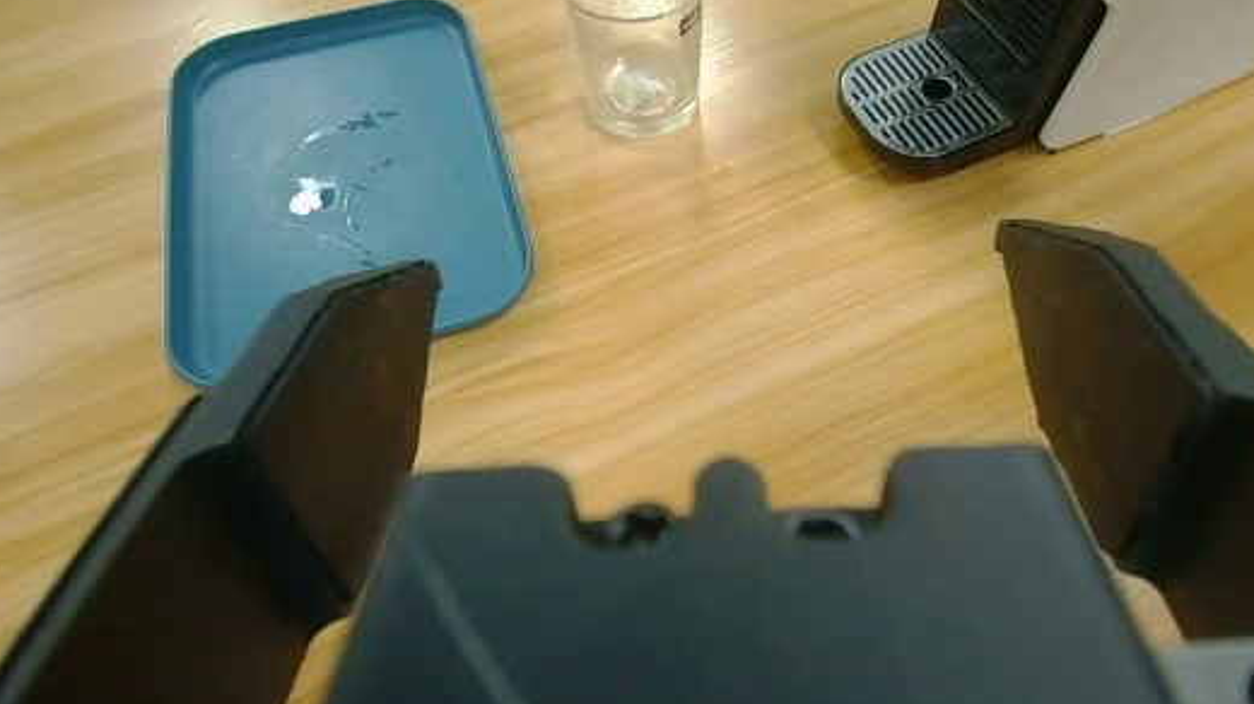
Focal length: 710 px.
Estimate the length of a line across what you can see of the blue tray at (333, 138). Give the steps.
Physical span ≈ 17.3 cm
Opposite edges: (169, 221), (503, 148)
Apparent span = √((503 - 169)² + (221 - 148)²) = 342 px
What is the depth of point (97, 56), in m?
0.430
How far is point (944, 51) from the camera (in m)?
0.408
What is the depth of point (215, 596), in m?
0.071
